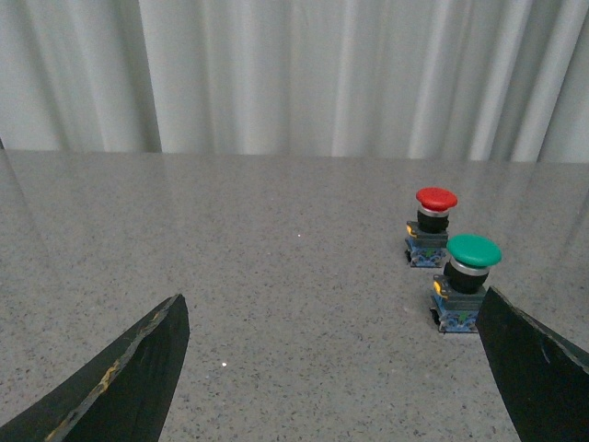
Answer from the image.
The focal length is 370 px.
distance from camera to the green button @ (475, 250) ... 10 in
